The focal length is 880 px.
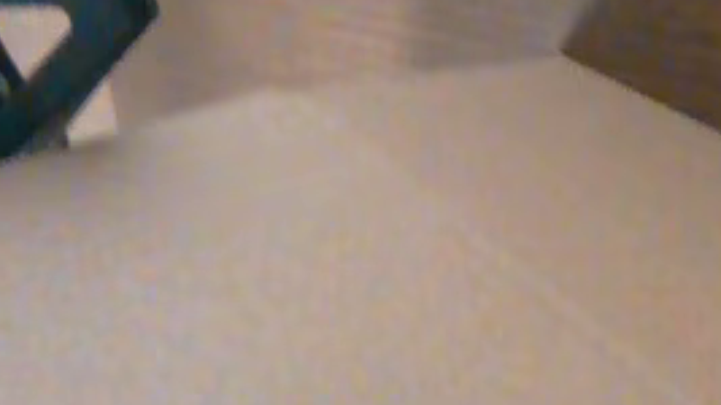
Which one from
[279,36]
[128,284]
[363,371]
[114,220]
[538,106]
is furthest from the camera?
[279,36]

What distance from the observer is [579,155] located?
0.23 m

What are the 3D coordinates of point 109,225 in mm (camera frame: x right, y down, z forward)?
(-50, 5, 190)

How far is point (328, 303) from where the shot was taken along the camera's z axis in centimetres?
16.6

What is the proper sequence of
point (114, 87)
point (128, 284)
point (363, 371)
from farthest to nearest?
point (114, 87), point (128, 284), point (363, 371)

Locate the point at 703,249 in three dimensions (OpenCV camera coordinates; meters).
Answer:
(0.076, 0.011, 0.185)

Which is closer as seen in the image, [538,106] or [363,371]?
[363,371]

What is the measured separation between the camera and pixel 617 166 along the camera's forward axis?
0.22 metres

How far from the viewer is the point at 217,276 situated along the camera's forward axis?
0.17m

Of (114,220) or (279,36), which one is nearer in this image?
(114,220)

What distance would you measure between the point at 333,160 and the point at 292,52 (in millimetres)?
274

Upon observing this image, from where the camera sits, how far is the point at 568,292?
170mm

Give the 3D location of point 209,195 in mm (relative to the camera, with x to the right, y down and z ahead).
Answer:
(-32, -2, 201)

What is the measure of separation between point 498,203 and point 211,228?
0.211 feet

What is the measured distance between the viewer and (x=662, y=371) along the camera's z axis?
149mm

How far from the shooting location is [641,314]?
16.4cm

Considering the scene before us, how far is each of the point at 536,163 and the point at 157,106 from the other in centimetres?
56.0

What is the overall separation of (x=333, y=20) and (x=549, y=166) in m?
0.23

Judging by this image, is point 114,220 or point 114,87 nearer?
point 114,220

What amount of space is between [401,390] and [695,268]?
7.4 centimetres

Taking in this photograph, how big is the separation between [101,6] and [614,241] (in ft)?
0.41

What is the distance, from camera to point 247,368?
150mm

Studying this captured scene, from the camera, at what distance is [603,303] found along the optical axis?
0.549ft
